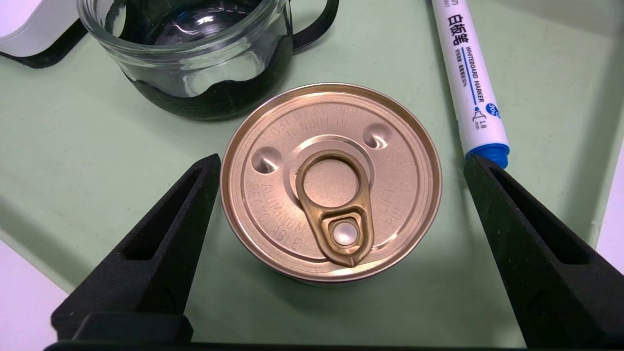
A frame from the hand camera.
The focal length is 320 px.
distance camera to the spot at pixel (426, 254):
120 millimetres
lens-to-spot at pixel (175, 245) distance:
80 millimetres
est. distance the spot at pixel (366, 274) to the spot at pixel (582, 121):
133 millimetres
the spot at pixel (111, 39) to the spot at pixel (324, 300) straight line:
115 millimetres
distance from camera to the spot at pixel (366, 274):
84 millimetres
Euclidean the spot at pixel (604, 241)–the spot at pixel (426, 254):
69 millimetres
